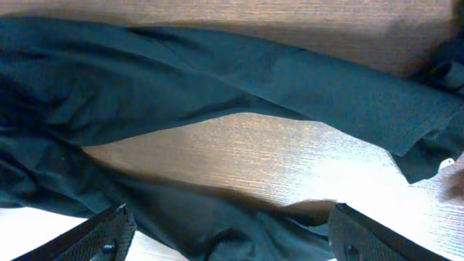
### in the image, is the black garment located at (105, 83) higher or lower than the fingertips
In the image, the black garment located at (105, 83) appears higher than the fingertips.

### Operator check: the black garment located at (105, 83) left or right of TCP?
Left!

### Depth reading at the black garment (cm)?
Maybe 29.4 cm.

